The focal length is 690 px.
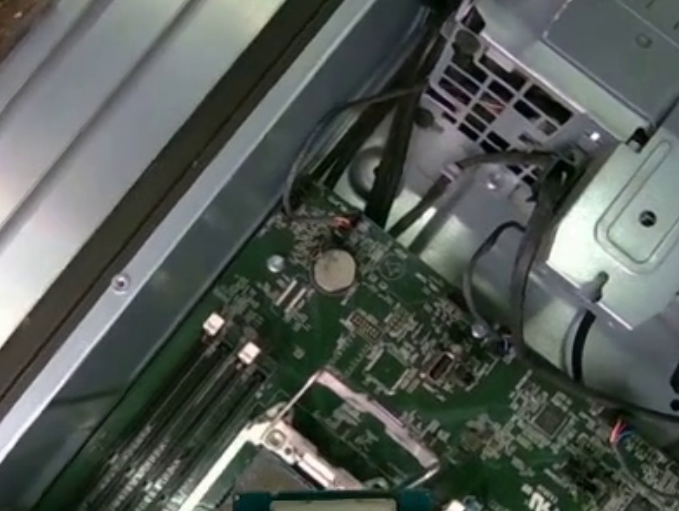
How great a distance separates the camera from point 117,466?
307 mm

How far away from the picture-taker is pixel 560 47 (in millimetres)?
262

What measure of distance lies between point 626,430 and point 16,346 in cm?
25.7

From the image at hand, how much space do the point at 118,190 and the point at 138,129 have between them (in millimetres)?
33

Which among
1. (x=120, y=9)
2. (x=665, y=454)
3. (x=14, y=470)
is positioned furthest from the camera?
(x=120, y=9)

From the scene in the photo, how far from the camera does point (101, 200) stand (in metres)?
0.350

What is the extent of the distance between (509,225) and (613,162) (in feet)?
0.173

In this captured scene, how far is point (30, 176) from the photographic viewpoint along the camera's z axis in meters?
0.350

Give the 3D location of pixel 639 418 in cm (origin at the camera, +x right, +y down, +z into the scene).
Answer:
(14.5, 7.8, 33.5)

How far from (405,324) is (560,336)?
0.080 m

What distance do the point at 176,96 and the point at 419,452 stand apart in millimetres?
217

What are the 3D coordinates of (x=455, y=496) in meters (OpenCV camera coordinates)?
(0.054, 0.111, 0.315)

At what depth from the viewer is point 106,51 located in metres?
0.360

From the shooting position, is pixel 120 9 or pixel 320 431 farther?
pixel 120 9

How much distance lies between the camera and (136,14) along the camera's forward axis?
1.192 feet

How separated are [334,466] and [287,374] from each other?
48 mm

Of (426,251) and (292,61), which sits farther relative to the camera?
(426,251)

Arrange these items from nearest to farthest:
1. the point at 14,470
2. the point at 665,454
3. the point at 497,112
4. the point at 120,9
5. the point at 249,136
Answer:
the point at 249,136 → the point at 14,470 → the point at 497,112 → the point at 665,454 → the point at 120,9

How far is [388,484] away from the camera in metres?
0.315

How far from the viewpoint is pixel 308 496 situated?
0.148 meters

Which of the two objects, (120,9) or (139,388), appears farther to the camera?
(120,9)

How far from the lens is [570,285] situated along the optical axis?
25.3cm

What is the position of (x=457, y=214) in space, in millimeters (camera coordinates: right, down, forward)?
(58, -20, 349)
